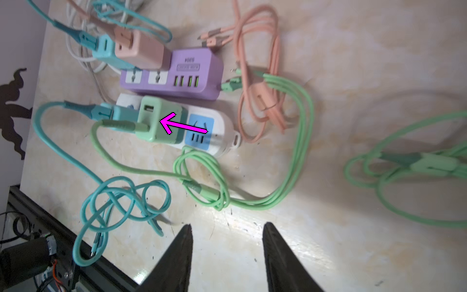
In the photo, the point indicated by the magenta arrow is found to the left of the gripper.
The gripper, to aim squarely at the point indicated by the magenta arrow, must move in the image up.
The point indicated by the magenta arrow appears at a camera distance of 160 millimeters.
